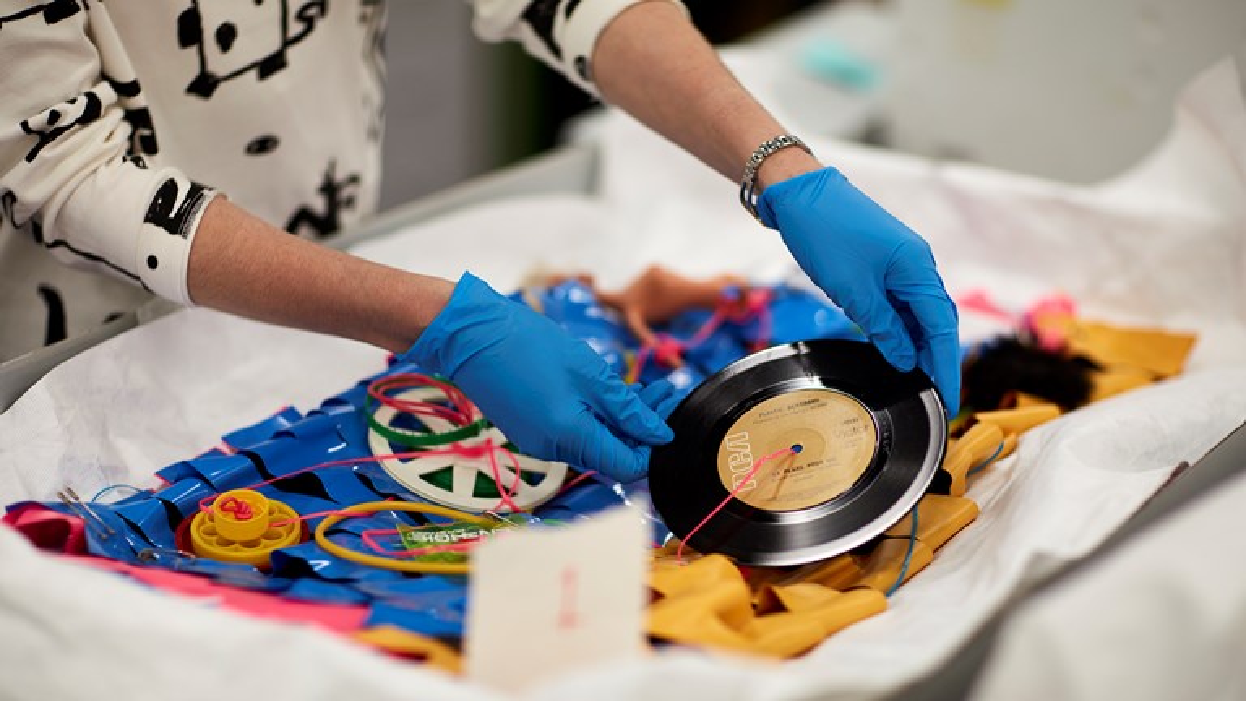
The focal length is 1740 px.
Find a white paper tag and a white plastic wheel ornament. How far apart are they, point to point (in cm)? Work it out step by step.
White paper tag: at (557, 599), depth ≈ 83.8 cm
White plastic wheel ornament: at (464, 466), depth ≈ 108.4 cm
Offset across the image ≈ 8.2 cm
Depth offset = 108.4 - 83.8 = 24.6 cm
Straight-line distance = √(offset across the image² + depth offset²) = √(8.2² + 24.6²) = 25.9 cm
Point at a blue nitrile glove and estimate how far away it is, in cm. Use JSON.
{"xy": [539, 383], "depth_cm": 101.1}
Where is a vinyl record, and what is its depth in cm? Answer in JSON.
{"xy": [824, 468], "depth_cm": 101.7}
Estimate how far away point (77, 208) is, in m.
1.065
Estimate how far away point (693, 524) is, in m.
1.006
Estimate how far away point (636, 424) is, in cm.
102.5
